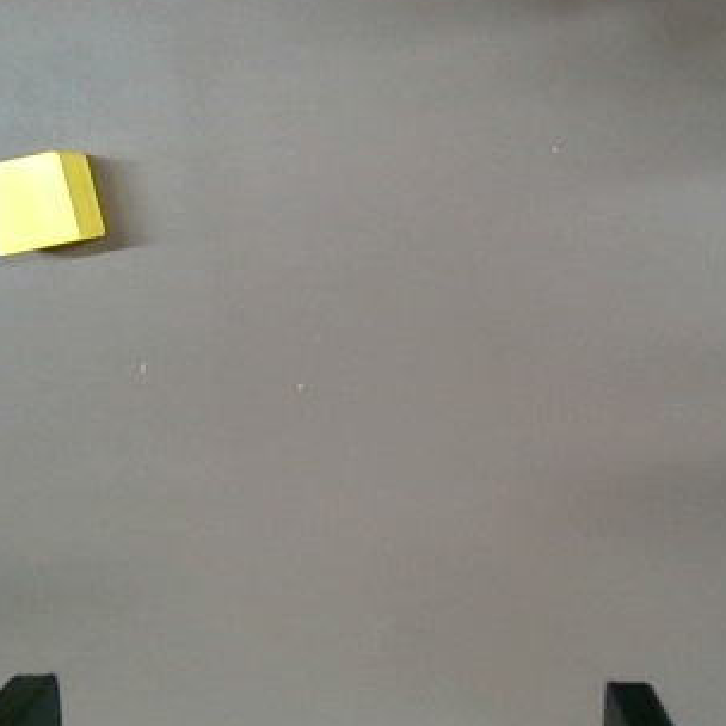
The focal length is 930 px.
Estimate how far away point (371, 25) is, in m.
0.532
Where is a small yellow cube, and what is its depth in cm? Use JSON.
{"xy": [39, 197], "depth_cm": 50.8}
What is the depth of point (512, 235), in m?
0.554
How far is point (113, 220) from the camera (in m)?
0.557
